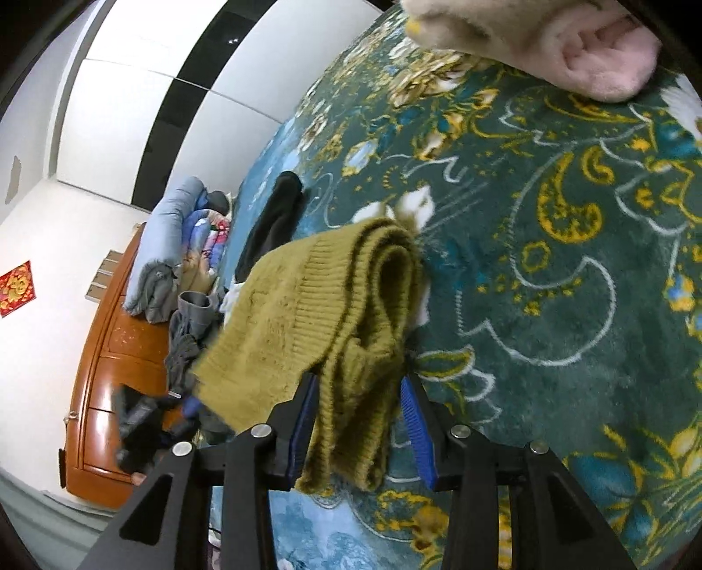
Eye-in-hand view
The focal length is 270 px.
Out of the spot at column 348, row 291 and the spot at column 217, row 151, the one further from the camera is the spot at column 217, row 151.
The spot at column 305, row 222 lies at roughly 15.8 inches from the camera.
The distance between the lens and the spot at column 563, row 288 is 4.1 inches.
